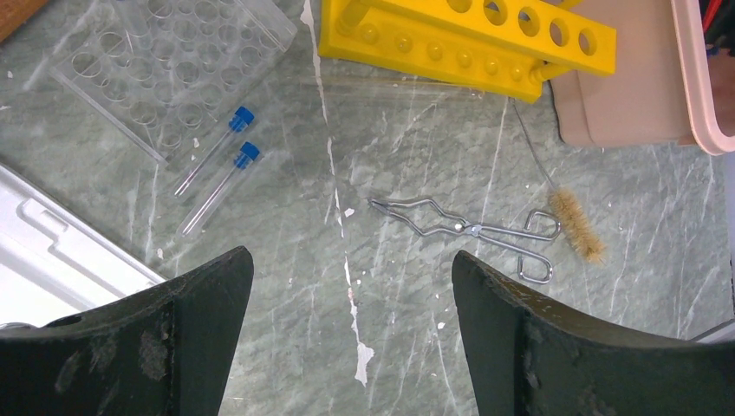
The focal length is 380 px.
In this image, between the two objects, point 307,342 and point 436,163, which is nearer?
point 307,342

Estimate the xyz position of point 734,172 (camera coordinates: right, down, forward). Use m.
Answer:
(0.553, -0.058, 0.557)

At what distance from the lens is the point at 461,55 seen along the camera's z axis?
13.49 inches

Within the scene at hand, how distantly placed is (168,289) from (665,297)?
0.606m

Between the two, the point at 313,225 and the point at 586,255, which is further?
the point at 586,255

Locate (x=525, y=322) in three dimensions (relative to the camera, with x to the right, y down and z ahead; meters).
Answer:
(0.034, 0.024, 0.080)

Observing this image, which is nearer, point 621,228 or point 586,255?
point 586,255

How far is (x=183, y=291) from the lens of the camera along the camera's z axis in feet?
0.313

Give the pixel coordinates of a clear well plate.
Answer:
[173, 61]

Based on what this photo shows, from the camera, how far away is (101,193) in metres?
0.248

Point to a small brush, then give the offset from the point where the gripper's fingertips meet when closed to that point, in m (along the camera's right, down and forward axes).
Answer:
(575, 225), offset (0.230, -0.001, 0.249)

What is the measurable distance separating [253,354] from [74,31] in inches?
10.03

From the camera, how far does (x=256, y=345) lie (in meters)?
0.289

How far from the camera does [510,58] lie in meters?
0.364

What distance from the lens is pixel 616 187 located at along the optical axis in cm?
45.1

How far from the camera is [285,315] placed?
0.976ft

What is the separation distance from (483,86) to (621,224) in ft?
0.854

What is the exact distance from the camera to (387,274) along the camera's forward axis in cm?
33.2

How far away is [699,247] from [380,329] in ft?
1.640

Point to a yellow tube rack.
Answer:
[469, 44]
